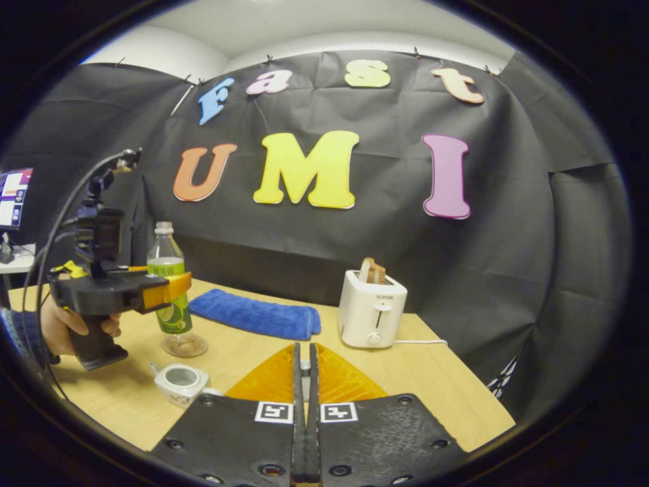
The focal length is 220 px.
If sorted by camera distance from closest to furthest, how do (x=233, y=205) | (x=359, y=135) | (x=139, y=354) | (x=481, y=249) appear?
(x=139, y=354) → (x=481, y=249) → (x=359, y=135) → (x=233, y=205)

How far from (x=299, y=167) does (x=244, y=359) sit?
2.167 feet

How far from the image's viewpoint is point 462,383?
0.256 meters

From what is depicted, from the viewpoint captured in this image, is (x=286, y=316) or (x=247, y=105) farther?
(x=247, y=105)

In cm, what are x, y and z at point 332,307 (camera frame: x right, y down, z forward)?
(2.8, 23.4, 67.7)

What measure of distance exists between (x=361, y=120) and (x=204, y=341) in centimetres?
89.5

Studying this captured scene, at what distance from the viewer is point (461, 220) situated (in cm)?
55.0

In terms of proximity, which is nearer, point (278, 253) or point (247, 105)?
point (278, 253)

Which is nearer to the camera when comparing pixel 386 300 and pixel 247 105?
pixel 386 300

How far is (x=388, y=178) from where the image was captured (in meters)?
0.622

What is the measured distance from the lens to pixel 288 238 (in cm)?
69.7

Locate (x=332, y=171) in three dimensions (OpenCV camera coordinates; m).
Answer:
(0.028, -0.265, 0.673)

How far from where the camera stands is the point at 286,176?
0.712m

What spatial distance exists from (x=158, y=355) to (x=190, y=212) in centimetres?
71.3

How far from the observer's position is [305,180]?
27.35 inches

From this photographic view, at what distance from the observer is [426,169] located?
585mm

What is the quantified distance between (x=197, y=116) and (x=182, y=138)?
7.43 inches

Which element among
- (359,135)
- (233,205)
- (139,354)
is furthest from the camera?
(233,205)

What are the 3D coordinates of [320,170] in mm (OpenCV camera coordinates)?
(-9, -275, 684)

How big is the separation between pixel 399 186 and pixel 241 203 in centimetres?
55.1

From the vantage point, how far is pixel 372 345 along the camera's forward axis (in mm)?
410

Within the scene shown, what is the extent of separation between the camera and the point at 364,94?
685 mm

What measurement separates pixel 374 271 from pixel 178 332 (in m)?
0.441
